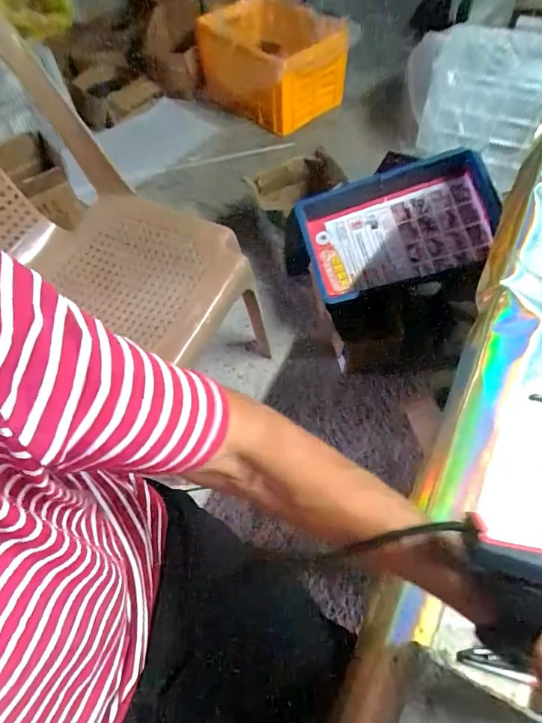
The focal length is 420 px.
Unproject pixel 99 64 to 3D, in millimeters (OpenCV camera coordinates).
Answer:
(-480, -829, 1175)

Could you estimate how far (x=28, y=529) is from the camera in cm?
19.9

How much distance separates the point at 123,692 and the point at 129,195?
72.5cm

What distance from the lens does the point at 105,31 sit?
1.013 meters

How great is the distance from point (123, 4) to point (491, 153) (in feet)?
3.451

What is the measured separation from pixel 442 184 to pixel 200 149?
0.829 metres

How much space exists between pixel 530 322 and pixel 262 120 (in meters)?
1.219

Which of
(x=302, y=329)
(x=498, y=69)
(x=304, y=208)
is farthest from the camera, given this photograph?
(x=498, y=69)

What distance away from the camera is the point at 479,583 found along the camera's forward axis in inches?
8.30

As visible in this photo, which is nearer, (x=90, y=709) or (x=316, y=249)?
(x=90, y=709)

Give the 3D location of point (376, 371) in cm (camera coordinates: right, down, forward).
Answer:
(25.6, 2.5, 102.3)

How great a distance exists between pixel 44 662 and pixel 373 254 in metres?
0.962

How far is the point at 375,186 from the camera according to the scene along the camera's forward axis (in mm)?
971

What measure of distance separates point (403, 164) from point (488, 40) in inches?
31.19

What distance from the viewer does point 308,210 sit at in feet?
3.282

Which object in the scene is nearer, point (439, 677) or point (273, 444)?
point (273, 444)

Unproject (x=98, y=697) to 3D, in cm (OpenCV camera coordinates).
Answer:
(-11.4, 22.1, 27.7)

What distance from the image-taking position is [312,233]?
103.7 centimetres

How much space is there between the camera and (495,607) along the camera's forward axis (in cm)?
20.9

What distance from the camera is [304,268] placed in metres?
1.064

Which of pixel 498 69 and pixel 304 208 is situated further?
pixel 498 69

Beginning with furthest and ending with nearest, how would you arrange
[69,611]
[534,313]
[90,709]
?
[534,313], [90,709], [69,611]

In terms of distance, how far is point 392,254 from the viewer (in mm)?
980
